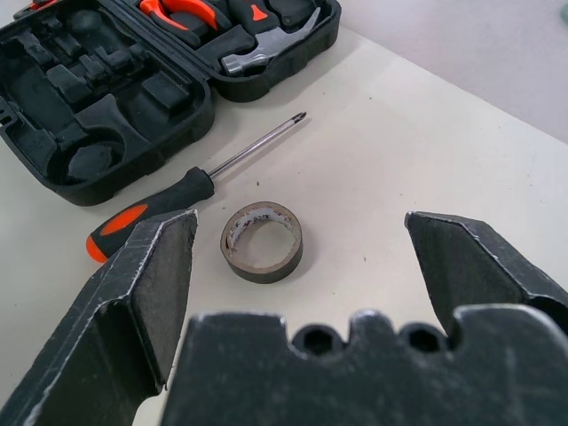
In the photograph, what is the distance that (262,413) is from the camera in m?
0.040

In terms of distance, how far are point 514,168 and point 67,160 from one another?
0.321m

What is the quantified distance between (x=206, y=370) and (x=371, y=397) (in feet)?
0.068

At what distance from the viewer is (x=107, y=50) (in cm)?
32.1

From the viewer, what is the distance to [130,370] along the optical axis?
0.063 metres

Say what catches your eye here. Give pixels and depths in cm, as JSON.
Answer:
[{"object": "tape roll", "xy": [262, 242], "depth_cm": 23.1}]

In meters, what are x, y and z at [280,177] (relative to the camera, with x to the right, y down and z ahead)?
(-0.002, -0.024, 0.260)

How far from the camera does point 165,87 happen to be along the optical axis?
0.292m

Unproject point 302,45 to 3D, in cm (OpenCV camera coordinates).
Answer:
(1.6, -13.6, 29.3)

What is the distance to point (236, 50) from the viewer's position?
0.305 m

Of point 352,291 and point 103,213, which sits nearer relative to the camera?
point 352,291

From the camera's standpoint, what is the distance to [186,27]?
0.321m

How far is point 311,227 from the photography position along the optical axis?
237mm

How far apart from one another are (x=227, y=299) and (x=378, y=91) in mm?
205

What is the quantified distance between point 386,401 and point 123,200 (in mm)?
255

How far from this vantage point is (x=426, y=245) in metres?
0.094

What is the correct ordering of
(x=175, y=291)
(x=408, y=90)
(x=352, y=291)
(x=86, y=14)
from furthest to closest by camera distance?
(x=86, y=14) > (x=408, y=90) > (x=352, y=291) > (x=175, y=291)

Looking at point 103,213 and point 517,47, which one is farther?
point 517,47
